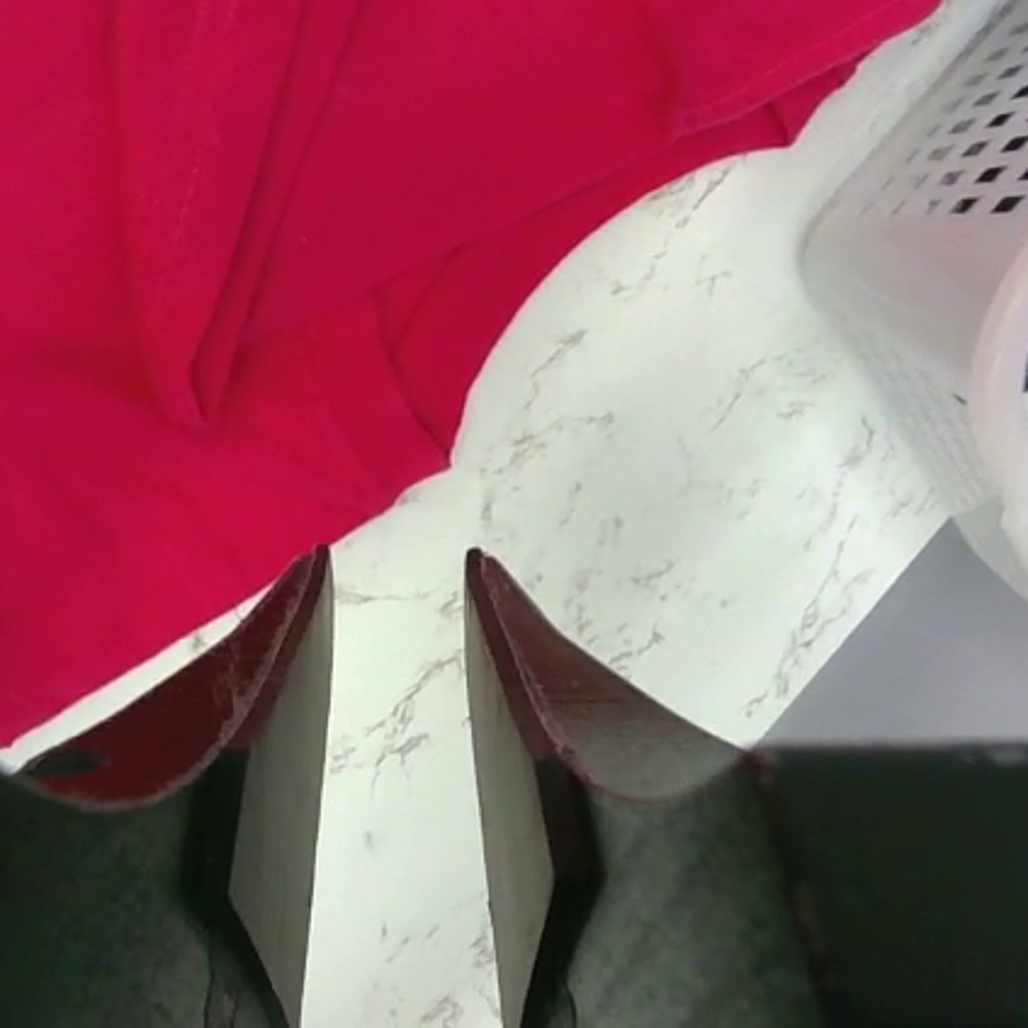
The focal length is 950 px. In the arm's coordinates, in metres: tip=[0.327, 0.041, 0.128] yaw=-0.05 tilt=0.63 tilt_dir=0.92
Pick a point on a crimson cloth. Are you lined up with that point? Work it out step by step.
Crimson cloth: pixel (103, 212)
Spot straight below the gripper: (232, 384)
Error right in the image ≈ -0.027 m
Error up in the image ≈ 0.045 m
Image right, in the arm's axes = (cos(yaw), sin(yaw)) = (cos(-0.05), sin(-0.05)) = (0.999, -0.050)
Image up, in the arm's axes = (-sin(yaw), cos(yaw)) = (0.050, 0.999)
Move = error right × image right + error up × image up = -0.027 × (0.999, -0.050) + 0.045 × (0.050, 0.999) = (-0.025, 0.046) m
New position = tip + move = (0.327, 0.041) + (-0.025, 0.046) = (0.302, 0.087) m
Length of the move = √((-0.025)² + 0.046²) = 0.052 m
Lined up (within 0.02 m)? 0.052 ≥ 0.02, so no
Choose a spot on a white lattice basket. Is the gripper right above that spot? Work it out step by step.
White lattice basket: pixel (944, 249)
Spot straight below the gripper: (232, 384)
Error right in the image ≈ 0.169 m
Error up in the image ≈ 0.035 m
Image right, in the arm's axes = (cos(yaw), sin(yaw)) = (cos(-0.05), sin(-0.05)) = (0.999, -0.050)
Image up, in the arm's axes = (-sin(yaw), cos(yaw)) = (0.050, 0.999)
Move = error right × image right + error up × image up = 0.169 × (0.999, -0.050) + 0.035 × (0.050, 0.999) = (0.171, 0.027) m
New position = tip + move = (0.327, 0.041) + (0.171, 0.027) = (0.498, 0.068) m
Length of the move = √(0.171² + 0.027²) = 0.173 m
Lined up (within 0.02 m)? 0.173 ≥ 0.02, so no
